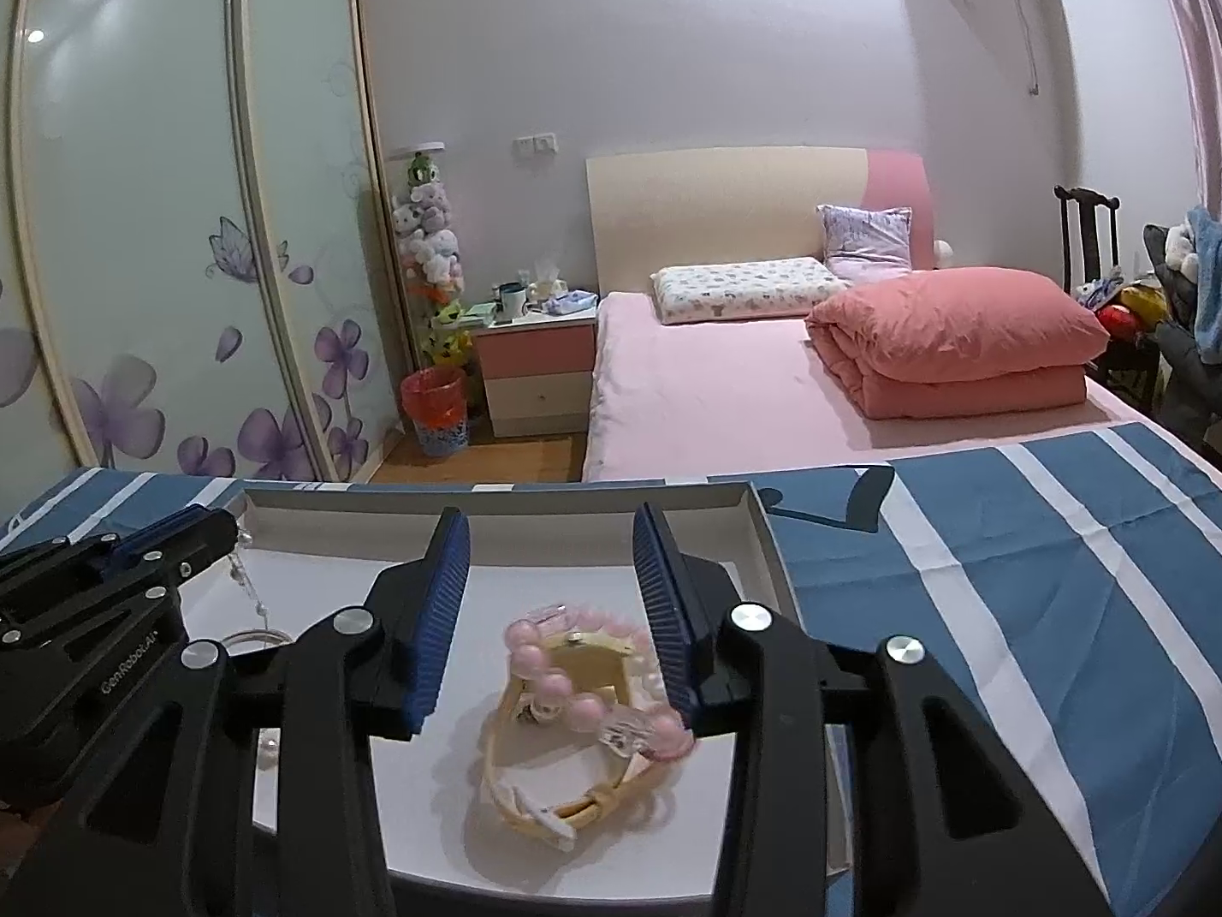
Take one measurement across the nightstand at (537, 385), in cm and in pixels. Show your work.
True size ≈ 46.5 cm
Edge pixels: (533, 312), (541, 434)
Apparent size = √((541 − 533)² + (434 − 312)²) = 122 px
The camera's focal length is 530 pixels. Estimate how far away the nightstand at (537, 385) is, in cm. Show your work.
Distance from the camera = focal length × true size ÷ apparent size = 530 × 46.5 ÷ 122 = 202.0 cm
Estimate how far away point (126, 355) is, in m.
0.873
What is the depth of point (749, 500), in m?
0.264
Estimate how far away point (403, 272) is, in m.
2.117
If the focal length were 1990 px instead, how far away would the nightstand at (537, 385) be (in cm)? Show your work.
Distance from the camera = focal length × true size ÷ apparent size = 1990 × 46.5 ÷ 122 = 758.5 cm
